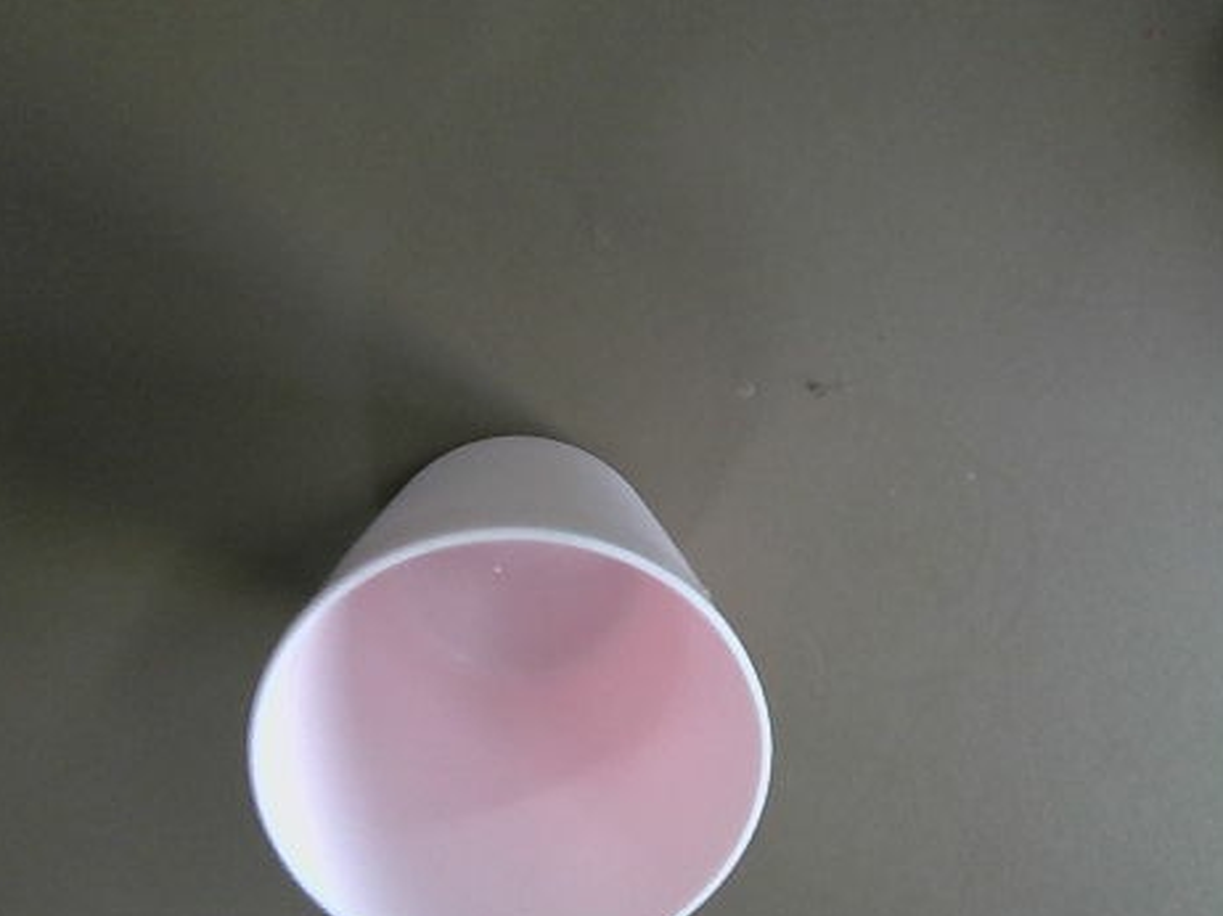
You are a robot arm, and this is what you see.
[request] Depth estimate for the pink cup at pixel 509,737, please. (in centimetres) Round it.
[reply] The depth of the pink cup at pixel 509,737 is 25 centimetres.
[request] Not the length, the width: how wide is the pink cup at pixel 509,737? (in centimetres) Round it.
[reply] Edge to edge, the pink cup at pixel 509,737 spans 8 centimetres.
